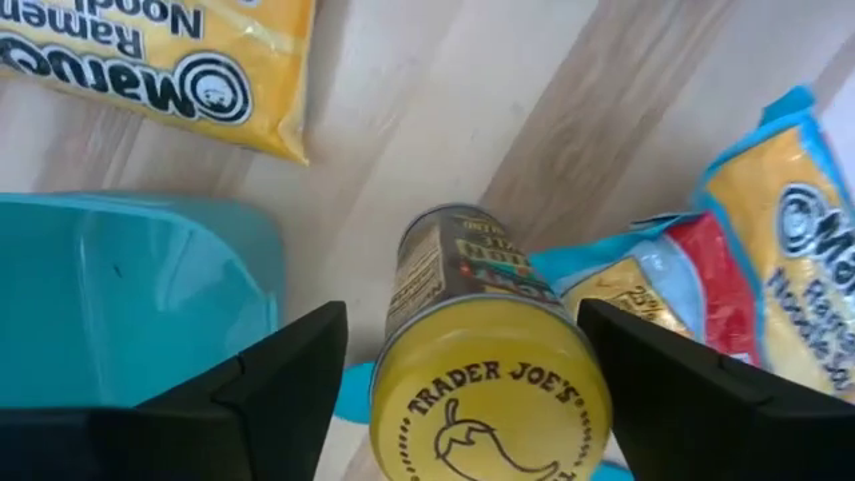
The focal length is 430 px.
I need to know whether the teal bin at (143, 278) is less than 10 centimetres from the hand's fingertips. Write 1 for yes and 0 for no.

0

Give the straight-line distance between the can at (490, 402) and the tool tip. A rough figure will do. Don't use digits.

three centimetres

